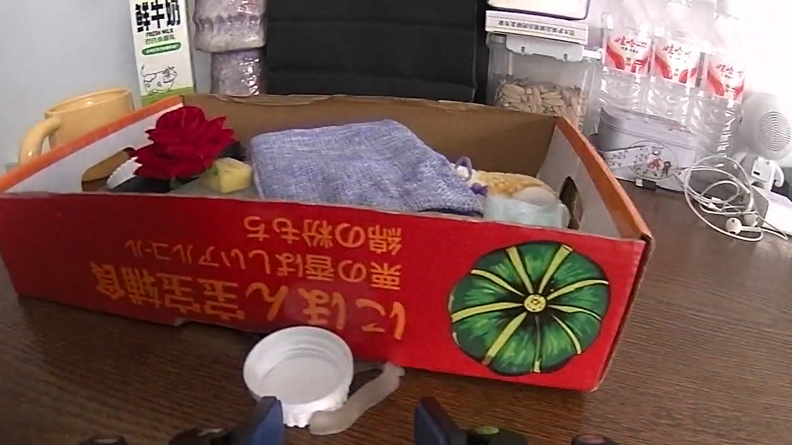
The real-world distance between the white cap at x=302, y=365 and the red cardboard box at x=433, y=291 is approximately 2in.
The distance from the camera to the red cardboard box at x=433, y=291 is 7in.
